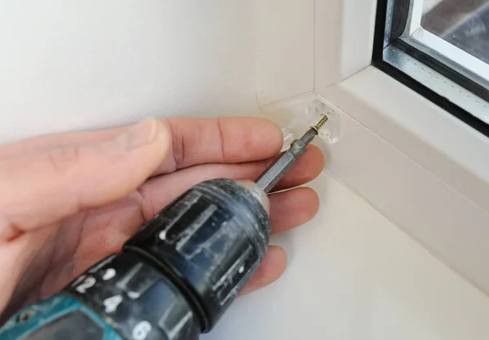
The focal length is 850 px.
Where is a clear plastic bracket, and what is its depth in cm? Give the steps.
Position in the image: (312, 121)
Edge pixels: (282, 131), (339, 117)
Apparent span = √((339 - 282)² + (131 - 117)²) = 59 px
Physical span ≈ 2.6 cm
Distance from the camera = focal length · physical span / apparent span = 850 · 2.6 / 59 = 37.5 cm
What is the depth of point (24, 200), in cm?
30.3
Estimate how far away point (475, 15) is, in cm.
35.2
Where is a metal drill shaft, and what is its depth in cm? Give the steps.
Position in the image: (288, 158)
Edge pixels: (261, 187), (327, 117)
Apparent span = √((327 - 261)² + (187 - 117)²) = 96 px
Physical span ≈ 3.9 cm
Distance from the camera = focal length · physical span / apparent span = 850 · 3.9 / 96 = 34.5 cm
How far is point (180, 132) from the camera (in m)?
0.363
